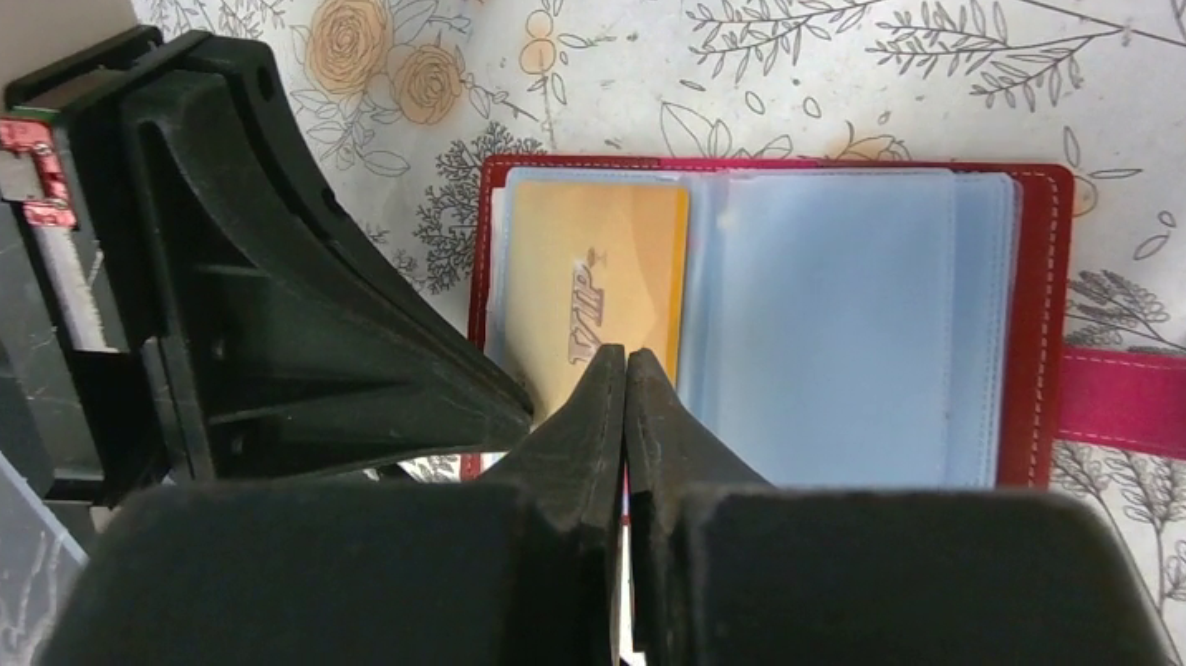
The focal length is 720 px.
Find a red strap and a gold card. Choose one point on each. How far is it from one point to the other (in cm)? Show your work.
Red strap: at (1158, 405), depth ≈ 15.4 cm
Gold card: at (597, 234), depth ≈ 20.1 cm
Offset across the image ≈ 13.0 cm
Depth offset = 20.1 - 15.4 = 4.7 cm
Straight-line distance = √(offset across the image² + depth offset²) = √(13.0² + 4.7²) = 13.8 cm
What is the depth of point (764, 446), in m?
0.182
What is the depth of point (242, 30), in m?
0.275
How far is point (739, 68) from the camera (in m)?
0.196
